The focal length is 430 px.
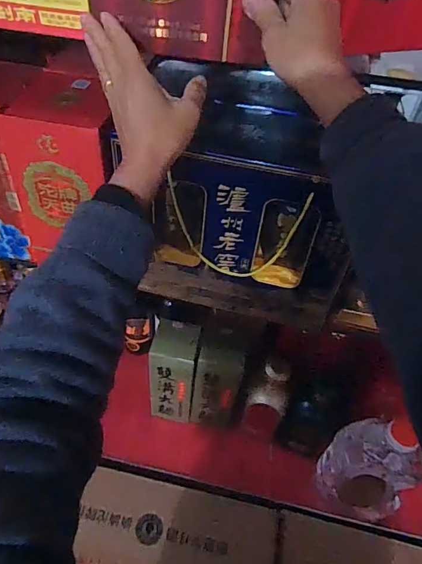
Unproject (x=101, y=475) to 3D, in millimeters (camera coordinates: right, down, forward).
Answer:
(-208, 363, 813)

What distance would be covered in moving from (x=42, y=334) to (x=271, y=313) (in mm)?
429

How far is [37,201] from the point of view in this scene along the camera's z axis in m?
0.561

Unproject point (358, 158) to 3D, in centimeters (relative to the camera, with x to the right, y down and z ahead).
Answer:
(10.4, -8.7, 30.0)

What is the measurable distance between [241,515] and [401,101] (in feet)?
2.544

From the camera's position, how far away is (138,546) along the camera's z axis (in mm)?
763

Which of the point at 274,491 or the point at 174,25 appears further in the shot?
the point at 274,491

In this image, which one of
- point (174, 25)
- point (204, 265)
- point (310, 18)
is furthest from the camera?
point (204, 265)

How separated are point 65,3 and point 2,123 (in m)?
0.171

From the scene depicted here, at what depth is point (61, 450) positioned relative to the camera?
25.3 cm

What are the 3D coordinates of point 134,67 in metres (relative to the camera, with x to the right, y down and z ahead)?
(-0.065, -0.183, 0.354)

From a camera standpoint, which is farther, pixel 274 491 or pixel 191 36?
pixel 274 491

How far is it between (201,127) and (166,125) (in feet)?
0.775

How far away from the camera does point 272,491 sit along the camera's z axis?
85.3 cm

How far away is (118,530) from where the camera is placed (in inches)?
30.43

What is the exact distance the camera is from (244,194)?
20.38 inches

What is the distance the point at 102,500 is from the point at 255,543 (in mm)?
288

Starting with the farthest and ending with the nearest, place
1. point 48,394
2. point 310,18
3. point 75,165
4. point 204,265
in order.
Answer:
point 204,265, point 75,165, point 310,18, point 48,394

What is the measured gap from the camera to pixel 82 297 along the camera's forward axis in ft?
0.982

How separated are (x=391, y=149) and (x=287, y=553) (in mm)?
750

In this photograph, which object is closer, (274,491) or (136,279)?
(136,279)

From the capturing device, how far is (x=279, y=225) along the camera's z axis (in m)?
0.553

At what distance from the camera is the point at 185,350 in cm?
80.1
